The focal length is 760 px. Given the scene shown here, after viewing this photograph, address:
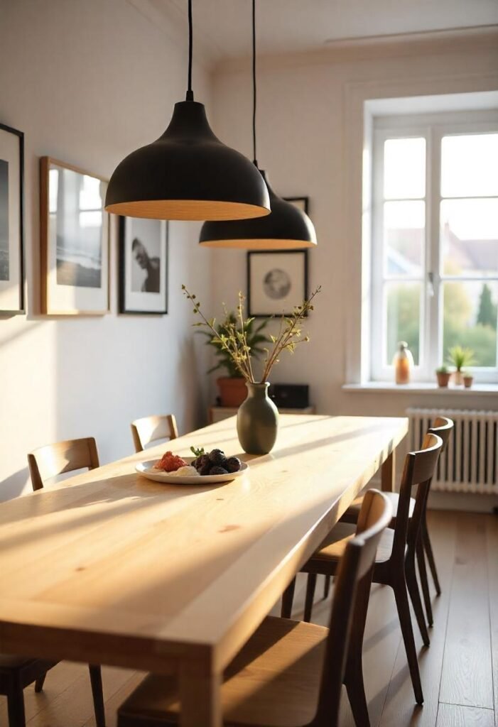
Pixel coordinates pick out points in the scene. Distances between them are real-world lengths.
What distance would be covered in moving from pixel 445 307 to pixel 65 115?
9.68ft

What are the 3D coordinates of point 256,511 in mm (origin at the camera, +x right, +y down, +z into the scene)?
(18, 369, 1890)

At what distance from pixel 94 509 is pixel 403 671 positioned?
4.59 ft

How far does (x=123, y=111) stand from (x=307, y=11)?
1.29 metres

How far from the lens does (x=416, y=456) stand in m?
2.29

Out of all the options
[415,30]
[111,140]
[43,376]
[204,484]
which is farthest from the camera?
[415,30]

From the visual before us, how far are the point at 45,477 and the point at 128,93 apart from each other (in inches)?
93.1

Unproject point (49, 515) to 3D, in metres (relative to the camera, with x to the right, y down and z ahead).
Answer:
(-0.49, 0.37, 1.84)

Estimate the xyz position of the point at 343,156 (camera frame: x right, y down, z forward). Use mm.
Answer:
(620, -1359, 4980)

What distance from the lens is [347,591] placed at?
4.46 ft

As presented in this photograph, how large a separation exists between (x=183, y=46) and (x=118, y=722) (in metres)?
4.14

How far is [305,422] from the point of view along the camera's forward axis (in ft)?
11.7

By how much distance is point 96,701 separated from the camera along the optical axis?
7.30 feet

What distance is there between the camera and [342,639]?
1392 mm

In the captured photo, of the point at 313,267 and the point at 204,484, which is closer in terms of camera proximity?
the point at 204,484

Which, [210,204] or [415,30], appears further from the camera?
[415,30]

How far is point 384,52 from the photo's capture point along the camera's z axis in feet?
15.9

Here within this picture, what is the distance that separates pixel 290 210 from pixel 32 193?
41.8 inches

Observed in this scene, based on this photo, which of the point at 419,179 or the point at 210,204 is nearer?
the point at 210,204

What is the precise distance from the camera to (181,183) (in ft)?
6.22

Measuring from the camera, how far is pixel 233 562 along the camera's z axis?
1.48 meters

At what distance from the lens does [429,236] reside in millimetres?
5180

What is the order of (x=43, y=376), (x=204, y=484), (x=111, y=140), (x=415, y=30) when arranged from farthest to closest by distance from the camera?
(x=415, y=30), (x=111, y=140), (x=43, y=376), (x=204, y=484)
